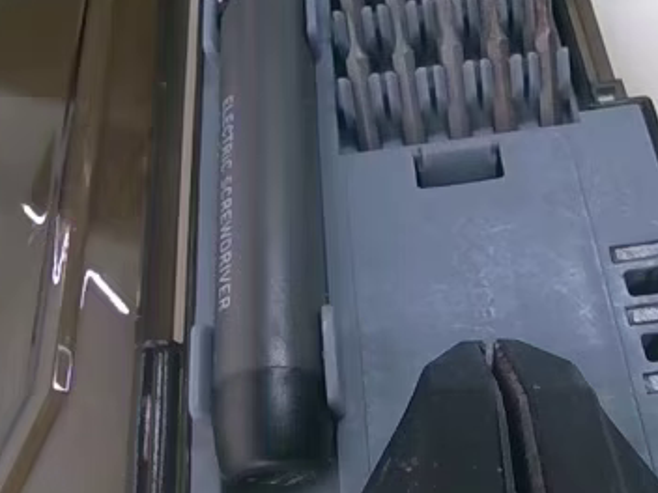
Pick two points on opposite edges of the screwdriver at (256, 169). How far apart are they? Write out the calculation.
True span: about 1.5 cm
Edge pixels: (221, 171), (318, 168)
Span in pixels = sqrt((318 - 221)^2 + (171 - 168)^2) = 97 px
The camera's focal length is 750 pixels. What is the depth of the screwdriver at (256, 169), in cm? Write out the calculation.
Distance = focal length * true span / span in pixels = 750 * 1.5 / 97 = 11.6 cm
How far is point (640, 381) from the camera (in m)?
0.10
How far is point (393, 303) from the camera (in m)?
0.11
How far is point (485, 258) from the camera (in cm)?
11.7
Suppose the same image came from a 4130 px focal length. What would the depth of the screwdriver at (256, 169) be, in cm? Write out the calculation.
Distance = focal length * true span / span in pixels = 4130 * 1.5 / 97 = 63.9 cm
